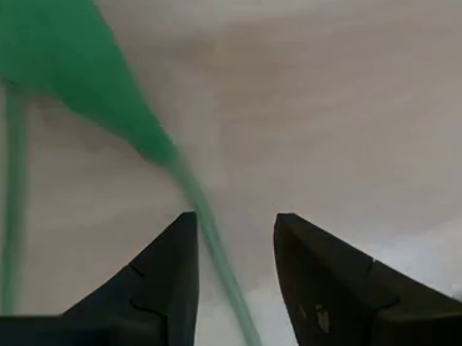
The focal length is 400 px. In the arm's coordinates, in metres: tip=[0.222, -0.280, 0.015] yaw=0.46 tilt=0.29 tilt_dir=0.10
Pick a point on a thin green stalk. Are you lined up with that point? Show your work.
Thin green stalk: at (212, 250)
Where the gripper would land: (208, 183)
Offset right in the picture ≈ 0.001 m
Offset up in the picture ≈ -0.027 m
Picture right, in the arm's axes = (cos(yaw), sin(yaw)) = (cos(0.46), sin(0.46)) = (0.896, 0.444)
Picture up, in the arm's axes = (-sin(yaw), cos(yaw)) = (-0.444, 0.896)
Move = offset right × picture right + offset up × picture up = 0.001 × (0.896, 0.444) + (-0.027) × (-0.444, 0.896) = (0.013, -0.024) m
Goal = tip + move = (0.222, -0.280) + (0.013, -0.024) = (0.235, -0.304) m
Length of the move = √(0.013² + (-0.024)²) = 0.027 m
Lined up (within 0.02 m)? 0.027 ≥ 0.02, so no
